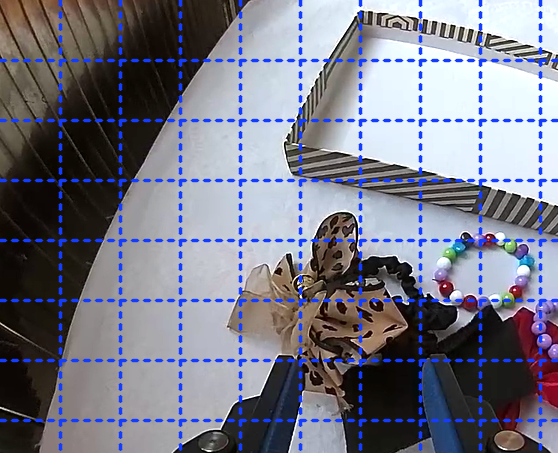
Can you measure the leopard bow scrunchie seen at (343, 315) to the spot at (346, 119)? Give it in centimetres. 22.8
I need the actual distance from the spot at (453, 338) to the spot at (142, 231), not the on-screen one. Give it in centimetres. 24.1
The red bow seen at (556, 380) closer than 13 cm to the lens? No
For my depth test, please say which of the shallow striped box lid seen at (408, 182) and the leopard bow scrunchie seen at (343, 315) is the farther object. shallow striped box lid
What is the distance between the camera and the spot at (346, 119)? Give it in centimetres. 34.7
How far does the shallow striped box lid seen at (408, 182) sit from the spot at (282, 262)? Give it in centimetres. 10.6
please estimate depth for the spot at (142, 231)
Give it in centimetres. 30.9
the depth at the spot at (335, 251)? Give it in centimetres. 24.5
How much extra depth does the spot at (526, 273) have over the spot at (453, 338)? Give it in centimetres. 5.1
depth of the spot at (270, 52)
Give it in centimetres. 42.8
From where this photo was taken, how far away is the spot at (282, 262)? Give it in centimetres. 26.4
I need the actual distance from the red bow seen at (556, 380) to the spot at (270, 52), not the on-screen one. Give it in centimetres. 42.1
